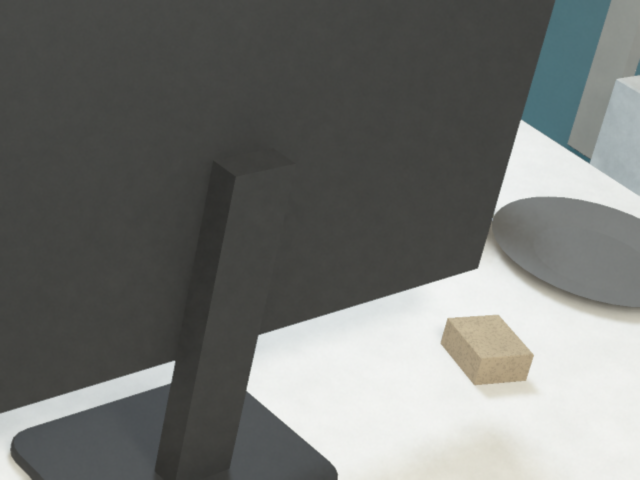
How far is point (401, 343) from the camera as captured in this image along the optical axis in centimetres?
149.3

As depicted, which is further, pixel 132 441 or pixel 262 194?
pixel 132 441

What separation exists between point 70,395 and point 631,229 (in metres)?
0.725

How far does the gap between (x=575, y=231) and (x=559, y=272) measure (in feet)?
0.344

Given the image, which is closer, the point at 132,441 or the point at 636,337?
the point at 132,441

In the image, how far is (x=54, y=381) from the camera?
3.660 feet

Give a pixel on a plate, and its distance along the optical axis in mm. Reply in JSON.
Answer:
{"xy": [574, 246], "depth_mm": 1728}

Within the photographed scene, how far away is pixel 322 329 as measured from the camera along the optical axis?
1487mm

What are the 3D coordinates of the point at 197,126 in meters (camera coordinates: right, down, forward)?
(-0.082, -0.076, 1.087)

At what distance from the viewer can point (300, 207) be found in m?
1.204

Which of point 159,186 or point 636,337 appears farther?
point 636,337

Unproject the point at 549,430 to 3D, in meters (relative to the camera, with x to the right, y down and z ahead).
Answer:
(0.201, 0.167, 1.416)

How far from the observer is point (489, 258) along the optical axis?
1.674m

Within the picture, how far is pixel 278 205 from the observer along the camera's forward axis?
1.142 meters

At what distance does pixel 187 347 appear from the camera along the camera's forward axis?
1.176 metres

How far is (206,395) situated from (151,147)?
0.219m

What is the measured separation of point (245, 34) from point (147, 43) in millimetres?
82

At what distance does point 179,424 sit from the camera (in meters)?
1.202
